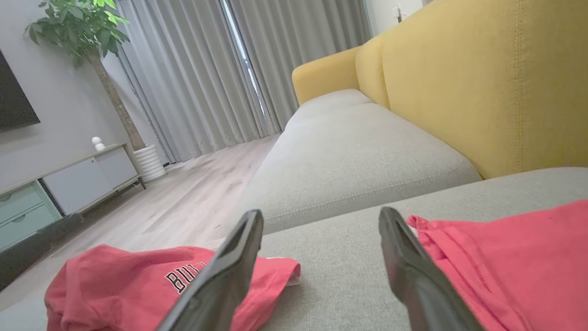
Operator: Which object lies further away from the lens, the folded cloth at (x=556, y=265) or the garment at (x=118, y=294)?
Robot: The garment
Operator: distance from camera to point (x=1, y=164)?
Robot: 2.17 metres
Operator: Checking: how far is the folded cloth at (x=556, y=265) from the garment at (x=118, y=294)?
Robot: 0.33 metres
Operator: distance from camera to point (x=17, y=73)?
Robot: 2.47 metres
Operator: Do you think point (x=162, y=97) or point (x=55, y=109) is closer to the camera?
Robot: Point (x=55, y=109)
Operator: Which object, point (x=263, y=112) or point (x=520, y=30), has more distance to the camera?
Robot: Point (x=263, y=112)
